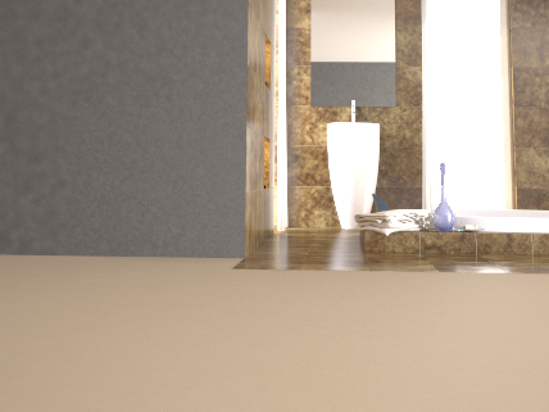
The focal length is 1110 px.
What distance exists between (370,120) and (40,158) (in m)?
4.31

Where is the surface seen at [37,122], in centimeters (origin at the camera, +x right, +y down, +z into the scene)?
(-135, -48, 637)

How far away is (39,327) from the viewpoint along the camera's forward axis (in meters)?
3.44

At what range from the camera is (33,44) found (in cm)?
636

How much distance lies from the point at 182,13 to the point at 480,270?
217 cm

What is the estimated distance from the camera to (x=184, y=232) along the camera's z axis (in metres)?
6.33

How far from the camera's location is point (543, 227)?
695cm

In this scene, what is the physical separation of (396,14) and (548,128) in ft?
5.50

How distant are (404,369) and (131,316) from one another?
122cm

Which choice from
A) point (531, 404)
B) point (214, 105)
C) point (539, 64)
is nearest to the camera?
point (531, 404)

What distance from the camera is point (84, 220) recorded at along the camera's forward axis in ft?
20.9

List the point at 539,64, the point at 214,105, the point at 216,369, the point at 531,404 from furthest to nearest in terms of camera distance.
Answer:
1. the point at 539,64
2. the point at 214,105
3. the point at 216,369
4. the point at 531,404

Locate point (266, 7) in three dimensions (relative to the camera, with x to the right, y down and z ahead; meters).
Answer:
(-0.06, -1.39, 7.74)

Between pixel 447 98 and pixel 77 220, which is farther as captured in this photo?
pixel 447 98

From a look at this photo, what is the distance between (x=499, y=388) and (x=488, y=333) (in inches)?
34.8

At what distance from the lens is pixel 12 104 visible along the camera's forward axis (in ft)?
20.9

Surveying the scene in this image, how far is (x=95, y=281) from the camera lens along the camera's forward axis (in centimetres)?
489

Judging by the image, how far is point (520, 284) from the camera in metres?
4.97

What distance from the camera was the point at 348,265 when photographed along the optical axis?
5907mm

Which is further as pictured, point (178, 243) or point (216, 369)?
point (178, 243)

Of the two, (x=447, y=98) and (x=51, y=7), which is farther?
(x=447, y=98)

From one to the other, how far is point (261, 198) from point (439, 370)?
4.75 metres

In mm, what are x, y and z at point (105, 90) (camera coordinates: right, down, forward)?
(-964, -655, 6343)
